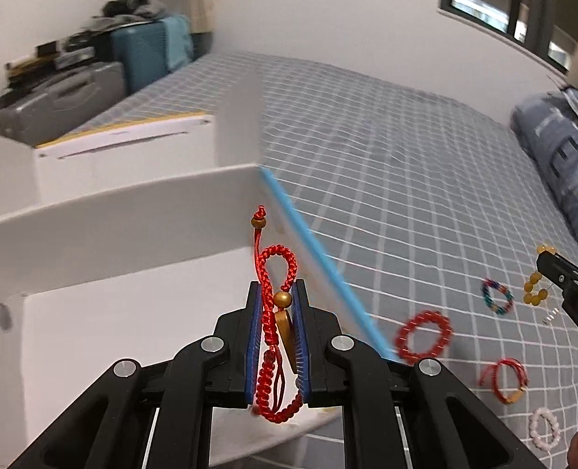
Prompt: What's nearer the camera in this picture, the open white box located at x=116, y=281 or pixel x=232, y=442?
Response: Pretty sure it's pixel x=232, y=442.

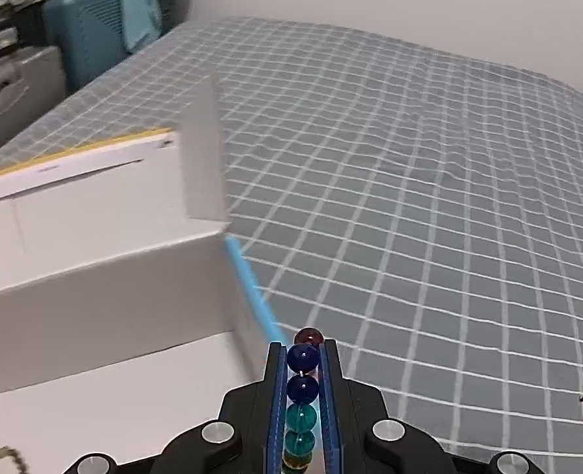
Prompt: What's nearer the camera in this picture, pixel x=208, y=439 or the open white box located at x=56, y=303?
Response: Pretty sure it's pixel x=208, y=439.

